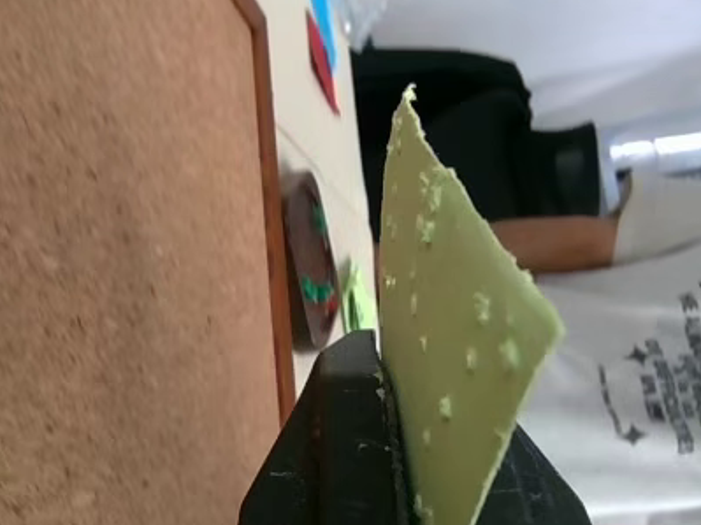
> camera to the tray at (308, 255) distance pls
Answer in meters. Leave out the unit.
0.367
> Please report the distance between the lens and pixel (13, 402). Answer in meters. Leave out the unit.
0.127
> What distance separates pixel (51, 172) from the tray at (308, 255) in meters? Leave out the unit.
0.222
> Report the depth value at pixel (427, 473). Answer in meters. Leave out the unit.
0.063
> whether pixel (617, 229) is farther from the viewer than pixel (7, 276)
yes
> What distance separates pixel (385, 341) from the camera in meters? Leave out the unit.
0.081
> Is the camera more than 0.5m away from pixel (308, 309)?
no
